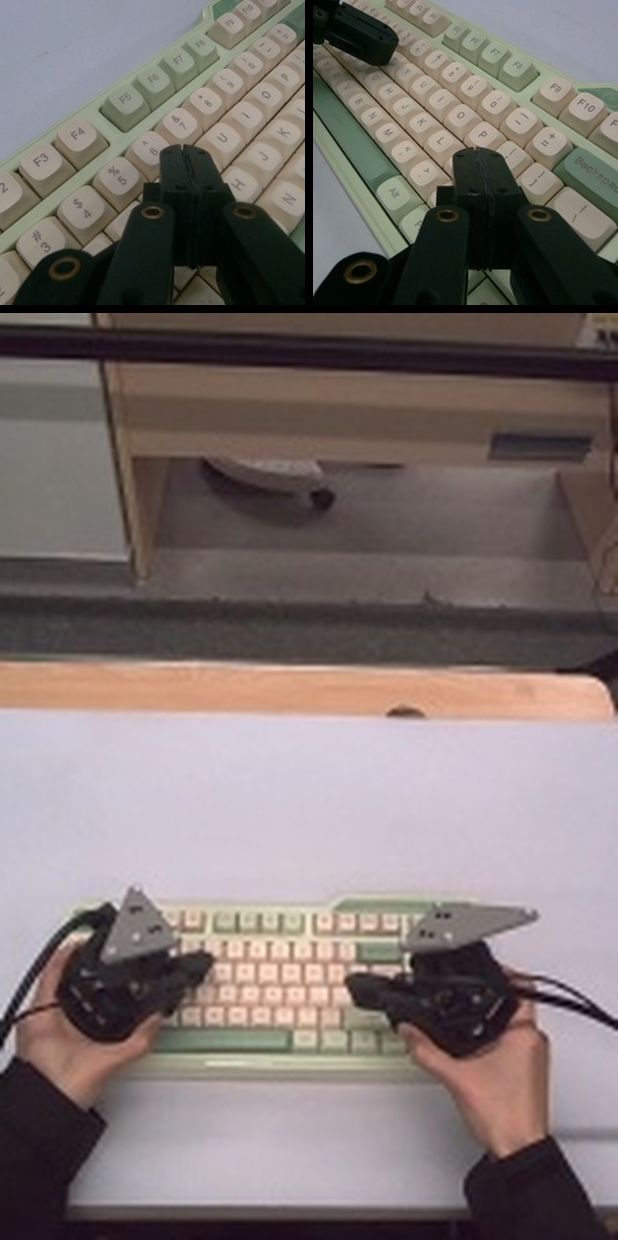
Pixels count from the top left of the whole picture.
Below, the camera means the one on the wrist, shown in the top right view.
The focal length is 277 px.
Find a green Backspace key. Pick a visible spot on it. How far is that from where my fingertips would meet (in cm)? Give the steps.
Where the fingertips would meet: pixel (472, 173), depth: about 11.2 cm
Green Backspace key: pixel (600, 177), depth: about 12.1 cm
Ahead = object depth - fingertip depth = 12.1 - 11.2 = 0.9 cm
Right of the fingertips: about 5.7 cm
Down from the fingertips: about 0.2 cm
Distance = sqrt(ahead^2 + right^2 + down^2) = sqrt(0.9^2 + 5.7^2 + 0.2^2) = 5.8 cm
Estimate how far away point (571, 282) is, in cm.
4.7
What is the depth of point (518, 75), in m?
0.158
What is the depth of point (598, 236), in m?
0.111
